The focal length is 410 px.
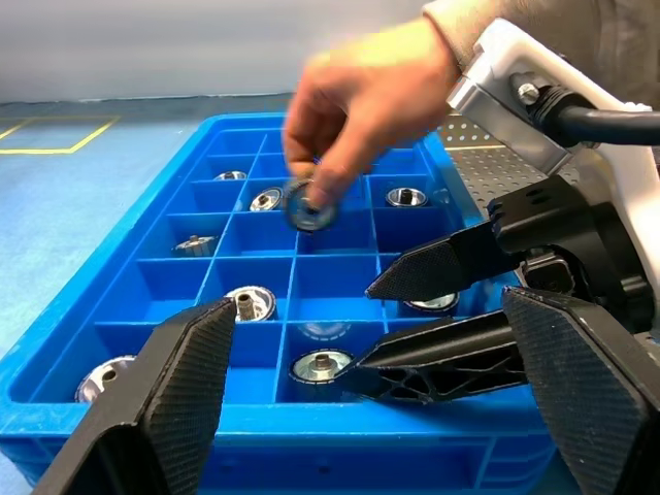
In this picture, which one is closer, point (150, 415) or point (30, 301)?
point (150, 415)

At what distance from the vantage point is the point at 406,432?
13.5cm

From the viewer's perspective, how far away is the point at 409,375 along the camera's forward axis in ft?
0.448

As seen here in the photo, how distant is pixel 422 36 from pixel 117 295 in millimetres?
209

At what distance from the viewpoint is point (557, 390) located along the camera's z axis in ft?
0.267

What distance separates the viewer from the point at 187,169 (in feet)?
1.116

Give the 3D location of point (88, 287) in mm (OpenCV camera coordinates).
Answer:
(-123, 18, 204)

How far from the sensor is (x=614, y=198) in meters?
0.123

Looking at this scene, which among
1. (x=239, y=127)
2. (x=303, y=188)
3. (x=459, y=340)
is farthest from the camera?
(x=239, y=127)

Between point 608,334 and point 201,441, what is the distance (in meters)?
0.077

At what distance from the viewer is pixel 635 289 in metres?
0.120

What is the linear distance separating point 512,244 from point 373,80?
108 millimetres

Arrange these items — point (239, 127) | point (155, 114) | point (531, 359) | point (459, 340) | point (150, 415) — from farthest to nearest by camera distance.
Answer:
point (155, 114), point (239, 127), point (459, 340), point (531, 359), point (150, 415)

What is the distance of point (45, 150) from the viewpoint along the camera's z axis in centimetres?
54.3

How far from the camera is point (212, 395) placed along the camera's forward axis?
3.37 inches

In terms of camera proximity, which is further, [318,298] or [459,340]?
[318,298]

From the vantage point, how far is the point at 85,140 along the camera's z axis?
1.847 feet

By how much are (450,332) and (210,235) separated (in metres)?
0.215

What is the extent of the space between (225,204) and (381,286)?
180 mm

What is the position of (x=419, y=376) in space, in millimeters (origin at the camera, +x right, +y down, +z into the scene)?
(29, 42, 136)

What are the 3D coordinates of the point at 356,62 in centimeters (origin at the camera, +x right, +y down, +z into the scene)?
(1.2, -9.3, 20.0)

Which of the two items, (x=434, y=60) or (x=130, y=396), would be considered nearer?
(x=130, y=396)

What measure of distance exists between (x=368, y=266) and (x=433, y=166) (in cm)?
11.9
